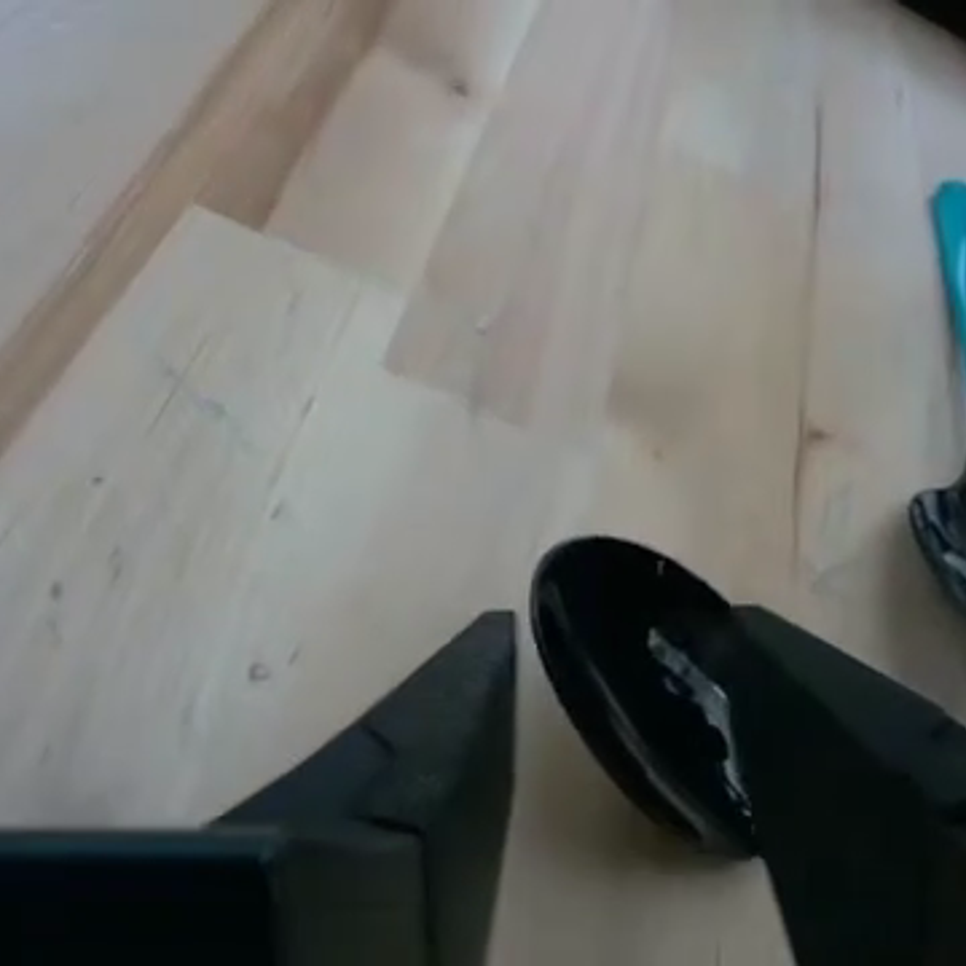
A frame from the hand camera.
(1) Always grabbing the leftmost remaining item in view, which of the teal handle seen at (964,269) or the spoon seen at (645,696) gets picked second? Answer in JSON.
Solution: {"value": "the teal handle"}
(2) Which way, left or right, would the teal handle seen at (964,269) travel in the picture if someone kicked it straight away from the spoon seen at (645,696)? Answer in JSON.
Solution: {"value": "right"}
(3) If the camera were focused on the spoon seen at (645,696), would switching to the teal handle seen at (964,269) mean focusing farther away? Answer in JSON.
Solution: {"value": "yes"}
